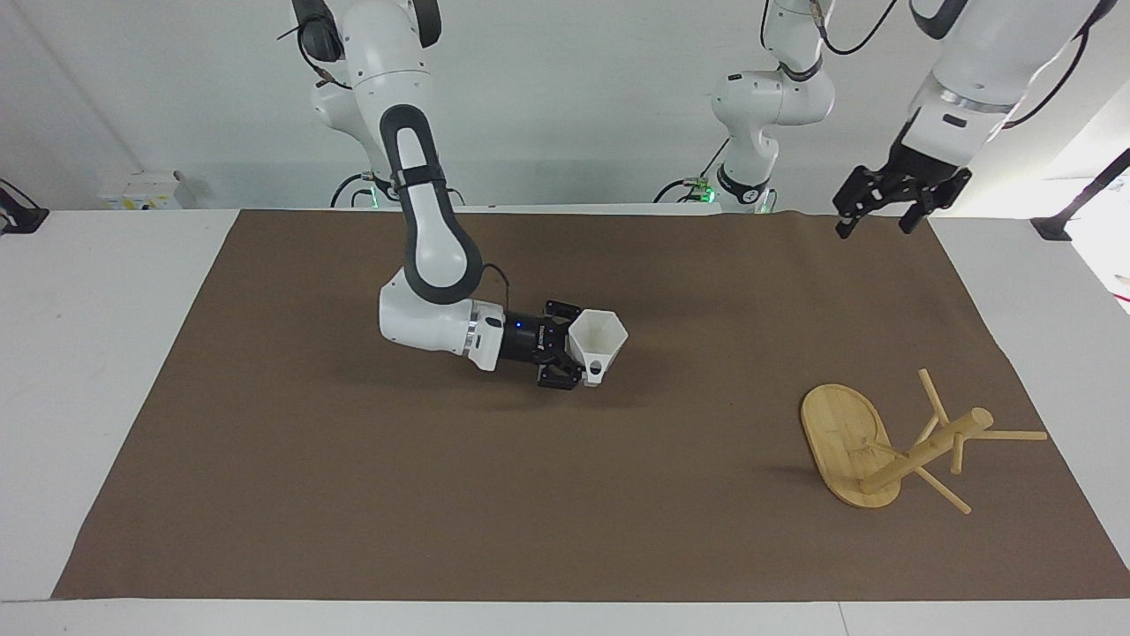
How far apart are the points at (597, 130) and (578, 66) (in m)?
0.227
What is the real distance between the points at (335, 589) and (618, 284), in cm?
72.5
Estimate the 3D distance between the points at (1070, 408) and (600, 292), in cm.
88.1
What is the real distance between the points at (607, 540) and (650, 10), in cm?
136.1
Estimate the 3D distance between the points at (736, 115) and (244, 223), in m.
1.092
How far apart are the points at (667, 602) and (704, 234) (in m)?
0.757
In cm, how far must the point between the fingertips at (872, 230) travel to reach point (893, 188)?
8.9
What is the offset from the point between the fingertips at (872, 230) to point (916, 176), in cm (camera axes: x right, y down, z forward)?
-1.5, -4.3, -11.4
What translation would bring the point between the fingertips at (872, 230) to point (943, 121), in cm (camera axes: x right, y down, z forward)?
-3.6, -7.8, -18.5
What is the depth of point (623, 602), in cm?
78.0
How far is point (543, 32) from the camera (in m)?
1.529
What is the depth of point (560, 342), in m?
0.842
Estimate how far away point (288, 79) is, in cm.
161.2
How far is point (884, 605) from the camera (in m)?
0.788
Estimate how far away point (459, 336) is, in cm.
77.9
